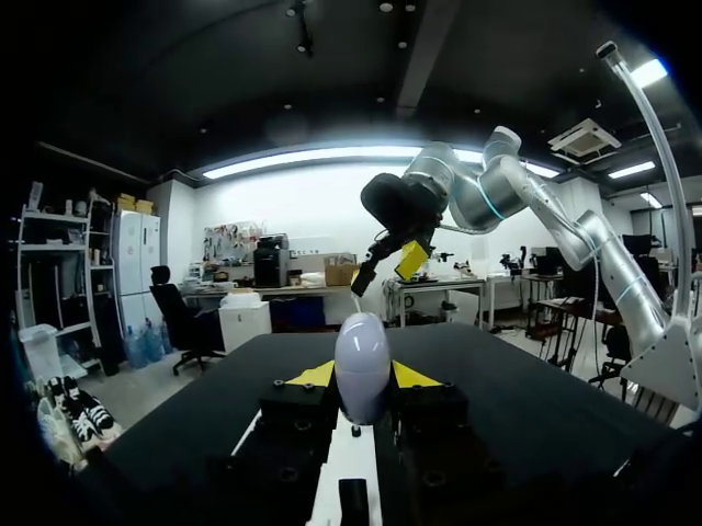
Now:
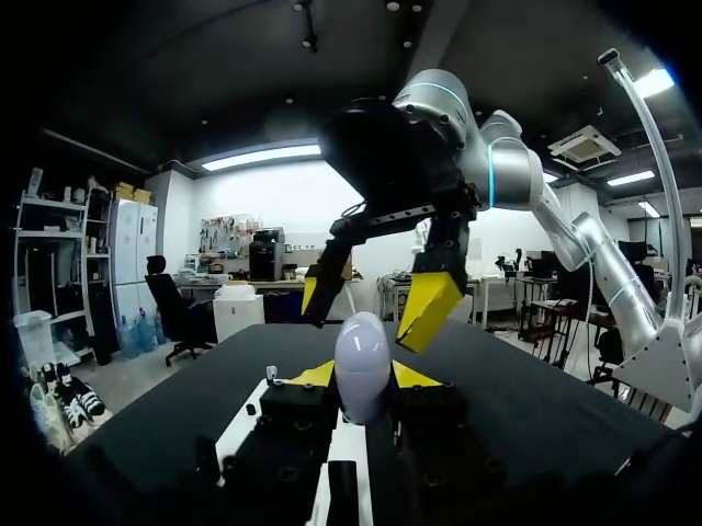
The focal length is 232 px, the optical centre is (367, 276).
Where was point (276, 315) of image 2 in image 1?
[283, 321]
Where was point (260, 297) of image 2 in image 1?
[266, 304]
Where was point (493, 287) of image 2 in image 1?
[498, 286]
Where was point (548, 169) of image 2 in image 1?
[550, 164]
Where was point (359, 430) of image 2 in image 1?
[368, 444]
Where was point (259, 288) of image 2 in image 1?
[265, 295]
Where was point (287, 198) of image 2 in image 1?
[290, 204]
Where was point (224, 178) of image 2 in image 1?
[226, 185]
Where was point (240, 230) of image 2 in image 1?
[244, 237]
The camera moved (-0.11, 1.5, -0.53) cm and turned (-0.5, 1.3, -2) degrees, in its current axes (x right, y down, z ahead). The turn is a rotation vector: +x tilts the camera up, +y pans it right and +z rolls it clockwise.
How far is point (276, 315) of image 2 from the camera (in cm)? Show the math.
Same point in image 1: (283, 321)
Lens distortion: small
With the camera's turn undone = (283, 321) rotated by (0.5, -1.3, 2) degrees = (276, 316)
Disparity in y = 316 - 315 = 1 px, too small to triangulate
Estimated depth ≈ 259.6 cm
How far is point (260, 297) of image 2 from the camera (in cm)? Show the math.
Same point in image 1: (266, 304)
Lens distortion: too large to triangulate
Estimated depth ≈ 218.0 cm
